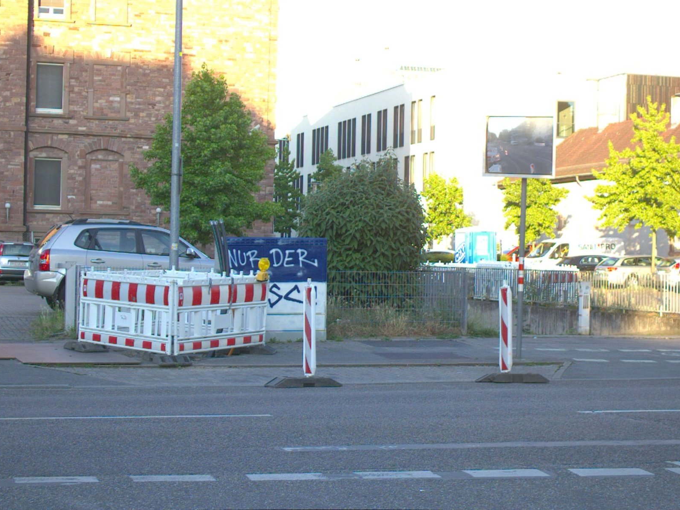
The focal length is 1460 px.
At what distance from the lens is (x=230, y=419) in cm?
1254

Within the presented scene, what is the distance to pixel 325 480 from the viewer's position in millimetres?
8881

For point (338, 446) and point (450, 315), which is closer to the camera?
point (338, 446)

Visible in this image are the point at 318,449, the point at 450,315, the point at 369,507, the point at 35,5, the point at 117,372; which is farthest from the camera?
the point at 35,5

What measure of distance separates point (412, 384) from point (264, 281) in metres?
3.79

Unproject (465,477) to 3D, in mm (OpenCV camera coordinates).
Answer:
(788, 1386, 9160)

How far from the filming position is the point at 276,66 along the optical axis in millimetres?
60625

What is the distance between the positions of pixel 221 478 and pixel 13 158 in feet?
164

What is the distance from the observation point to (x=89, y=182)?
58.5m

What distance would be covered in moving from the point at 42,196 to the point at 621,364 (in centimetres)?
4087

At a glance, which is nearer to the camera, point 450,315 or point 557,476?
point 557,476

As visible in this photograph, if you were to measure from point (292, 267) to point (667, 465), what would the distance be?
13.2m

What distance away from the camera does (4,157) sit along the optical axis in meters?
57.0

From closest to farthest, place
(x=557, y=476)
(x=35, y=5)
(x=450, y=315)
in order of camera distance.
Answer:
(x=557, y=476) → (x=450, y=315) → (x=35, y=5)

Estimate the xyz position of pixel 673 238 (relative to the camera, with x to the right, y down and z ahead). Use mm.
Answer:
(15789, -790, 69193)

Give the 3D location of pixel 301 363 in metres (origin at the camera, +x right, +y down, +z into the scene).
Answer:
(-0.52, 1.43, 19.33)

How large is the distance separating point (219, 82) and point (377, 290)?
2830 cm

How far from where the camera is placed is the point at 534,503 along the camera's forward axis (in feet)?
27.3

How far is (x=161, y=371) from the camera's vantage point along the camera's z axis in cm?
1819

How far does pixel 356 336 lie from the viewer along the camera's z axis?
23.2 metres

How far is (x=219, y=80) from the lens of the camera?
174ft

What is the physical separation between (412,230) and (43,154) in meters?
35.4

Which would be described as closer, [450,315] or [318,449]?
[318,449]
